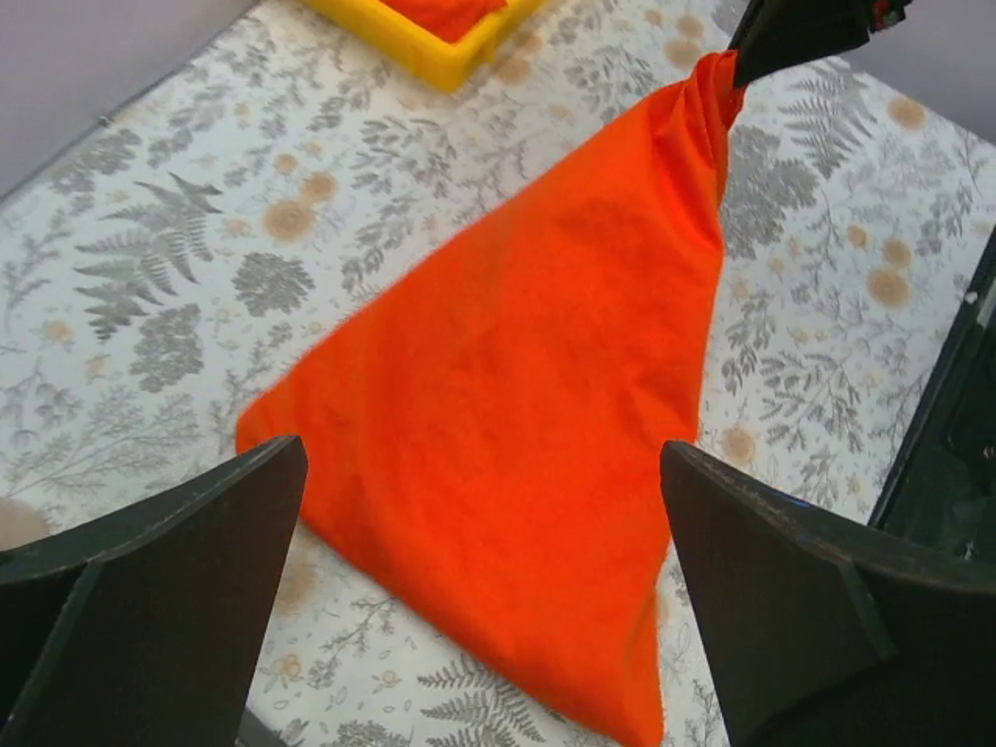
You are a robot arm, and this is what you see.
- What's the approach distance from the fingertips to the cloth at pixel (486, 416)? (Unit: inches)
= 6.8
